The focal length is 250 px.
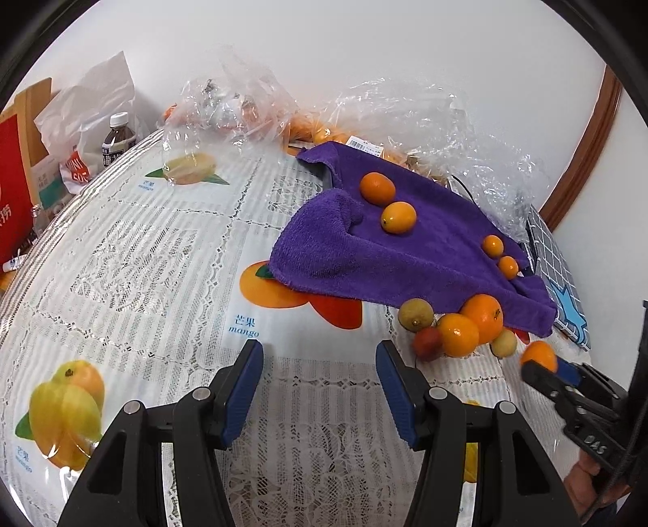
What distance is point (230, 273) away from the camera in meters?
0.151

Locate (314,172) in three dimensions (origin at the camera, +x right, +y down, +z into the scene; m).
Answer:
(-0.007, -0.134, 0.287)

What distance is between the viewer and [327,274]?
0.161 metres

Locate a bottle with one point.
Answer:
[118, 138]

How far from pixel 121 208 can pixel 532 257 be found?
0.600 m

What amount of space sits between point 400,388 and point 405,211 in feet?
0.616

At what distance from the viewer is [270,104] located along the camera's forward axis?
0.269 metres

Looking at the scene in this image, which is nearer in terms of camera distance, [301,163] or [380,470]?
[380,470]

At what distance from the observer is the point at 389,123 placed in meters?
0.361

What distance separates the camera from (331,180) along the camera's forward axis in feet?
0.722

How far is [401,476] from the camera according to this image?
0.098 m

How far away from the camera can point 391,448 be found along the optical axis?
109 mm

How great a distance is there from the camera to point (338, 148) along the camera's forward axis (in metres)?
0.287

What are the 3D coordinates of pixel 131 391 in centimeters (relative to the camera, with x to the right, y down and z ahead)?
(-9.2, 5.4, 8.7)

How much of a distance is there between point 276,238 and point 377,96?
0.346 metres

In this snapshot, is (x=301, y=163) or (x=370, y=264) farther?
(x=301, y=163)

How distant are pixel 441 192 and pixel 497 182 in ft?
0.506

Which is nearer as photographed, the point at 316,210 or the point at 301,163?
the point at 316,210
